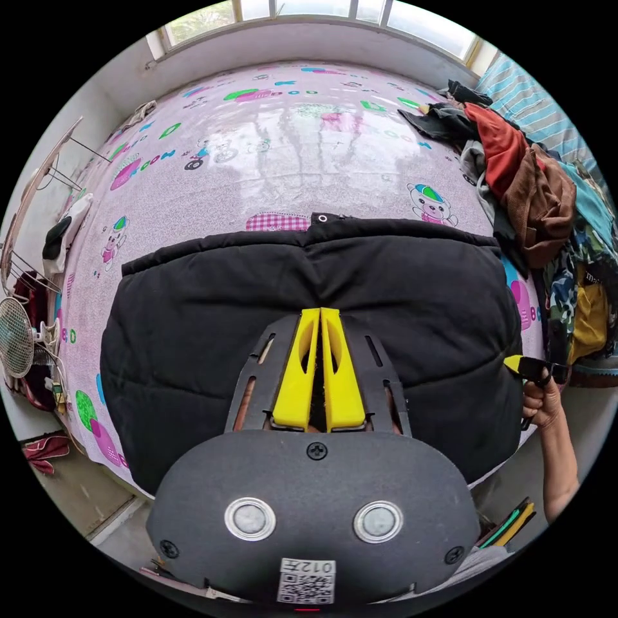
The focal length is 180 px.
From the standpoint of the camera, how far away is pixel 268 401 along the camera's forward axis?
0.07 metres

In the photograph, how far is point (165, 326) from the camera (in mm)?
145

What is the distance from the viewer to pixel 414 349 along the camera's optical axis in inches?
5.12

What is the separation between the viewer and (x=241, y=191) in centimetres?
24.0

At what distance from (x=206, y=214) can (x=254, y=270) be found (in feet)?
0.58

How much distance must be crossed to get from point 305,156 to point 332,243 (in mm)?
232

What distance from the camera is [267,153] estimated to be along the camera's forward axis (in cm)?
25.3

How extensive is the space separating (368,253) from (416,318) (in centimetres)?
7.2

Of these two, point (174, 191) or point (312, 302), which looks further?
point (174, 191)

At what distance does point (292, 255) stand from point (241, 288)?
56mm

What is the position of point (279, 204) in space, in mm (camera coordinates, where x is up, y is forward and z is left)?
(161, 237, 45)

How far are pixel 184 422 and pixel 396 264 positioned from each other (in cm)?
24.0

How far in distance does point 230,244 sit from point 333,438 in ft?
0.63

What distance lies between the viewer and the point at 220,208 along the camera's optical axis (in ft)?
0.77

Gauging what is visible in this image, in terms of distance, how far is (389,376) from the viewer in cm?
7.5

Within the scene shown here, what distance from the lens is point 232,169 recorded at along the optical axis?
24.7cm

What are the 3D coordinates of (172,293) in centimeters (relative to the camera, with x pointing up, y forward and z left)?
(2.0, 15.5, 14.3)

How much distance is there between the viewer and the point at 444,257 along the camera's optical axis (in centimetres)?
15.2

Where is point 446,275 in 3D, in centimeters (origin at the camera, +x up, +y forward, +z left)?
(3.7, 14.5, -13.4)

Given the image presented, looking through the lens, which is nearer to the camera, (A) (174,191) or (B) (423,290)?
(B) (423,290)

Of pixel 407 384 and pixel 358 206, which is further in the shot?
pixel 358 206
